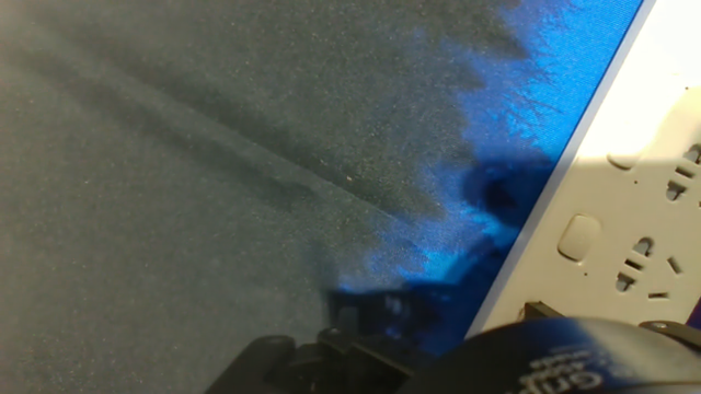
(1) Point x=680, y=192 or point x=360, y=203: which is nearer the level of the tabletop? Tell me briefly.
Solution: Of point x=680, y=192 and point x=360, y=203, point x=360, y=203 is lower.
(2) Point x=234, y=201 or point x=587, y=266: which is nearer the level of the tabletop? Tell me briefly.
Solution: The one that's lower is point x=234, y=201.
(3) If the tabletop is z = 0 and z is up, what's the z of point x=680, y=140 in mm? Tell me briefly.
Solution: Point x=680, y=140 is 26 mm above the tabletop.
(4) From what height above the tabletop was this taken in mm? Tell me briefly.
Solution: The camera is 236 mm above the tabletop.
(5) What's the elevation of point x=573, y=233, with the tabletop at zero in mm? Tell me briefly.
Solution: Relative to the tabletop, the height of point x=573, y=233 is 26 mm.
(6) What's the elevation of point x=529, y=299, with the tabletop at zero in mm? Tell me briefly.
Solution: Point x=529, y=299 is 25 mm above the tabletop.
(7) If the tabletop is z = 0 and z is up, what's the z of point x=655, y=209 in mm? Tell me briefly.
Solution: Point x=655, y=209 is 26 mm above the tabletop.
